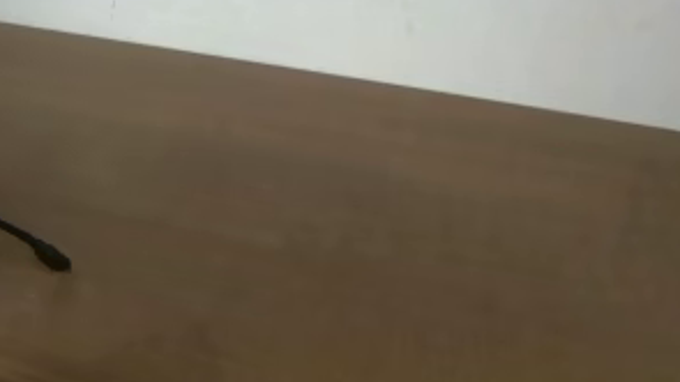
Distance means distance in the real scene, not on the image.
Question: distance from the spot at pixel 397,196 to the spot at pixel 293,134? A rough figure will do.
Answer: 105 mm

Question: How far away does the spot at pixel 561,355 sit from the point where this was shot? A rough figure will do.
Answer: 375 mm

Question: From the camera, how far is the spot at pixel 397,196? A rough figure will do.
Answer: 484 mm

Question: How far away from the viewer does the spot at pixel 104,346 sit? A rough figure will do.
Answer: 344 mm

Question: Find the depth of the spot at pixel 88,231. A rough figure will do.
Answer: 419 mm

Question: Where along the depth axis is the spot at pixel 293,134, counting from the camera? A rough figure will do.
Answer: 548 mm

